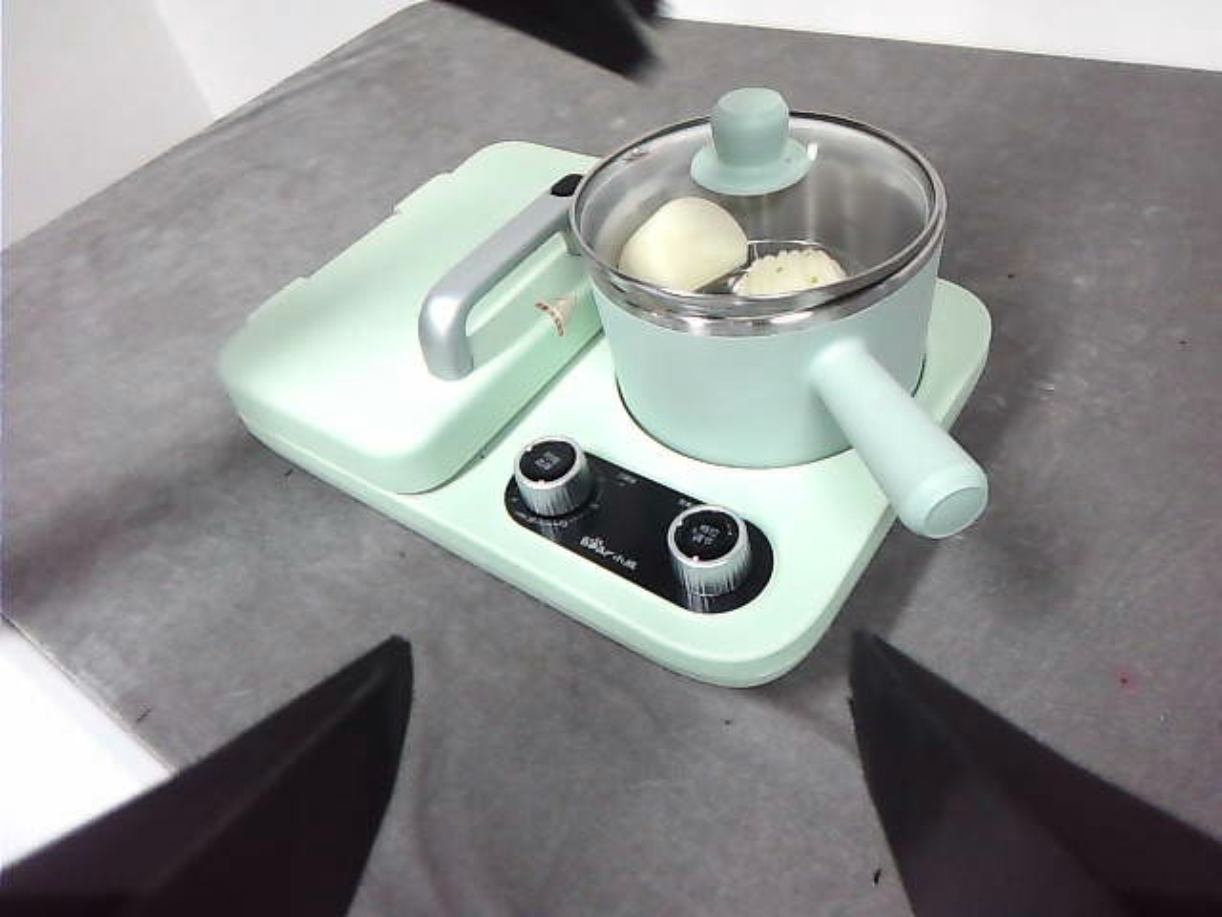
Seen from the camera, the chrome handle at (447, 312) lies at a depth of 0.402 m.
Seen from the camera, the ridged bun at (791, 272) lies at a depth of 0.386 m.
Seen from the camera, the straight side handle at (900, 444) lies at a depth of 0.306 m.
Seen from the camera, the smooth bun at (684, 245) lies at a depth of 0.401 m.
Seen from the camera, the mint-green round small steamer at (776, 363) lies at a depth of 0.345 m.
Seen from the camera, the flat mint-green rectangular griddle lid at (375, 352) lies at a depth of 0.440 m.
